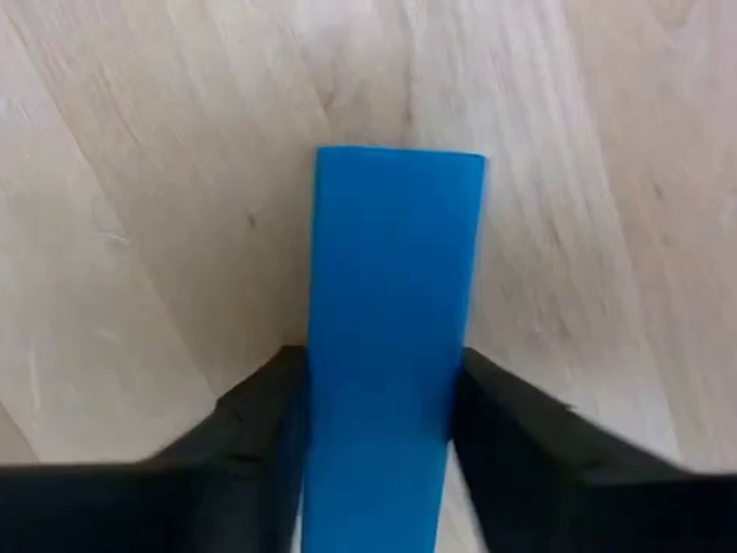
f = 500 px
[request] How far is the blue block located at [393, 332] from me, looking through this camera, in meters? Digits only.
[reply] 0.092
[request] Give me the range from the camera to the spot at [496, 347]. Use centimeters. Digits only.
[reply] 10.4
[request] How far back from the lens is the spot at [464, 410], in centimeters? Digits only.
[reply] 9.3
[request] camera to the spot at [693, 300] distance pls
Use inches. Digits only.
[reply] 4.0
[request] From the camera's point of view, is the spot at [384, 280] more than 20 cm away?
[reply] no
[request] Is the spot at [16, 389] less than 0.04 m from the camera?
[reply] no
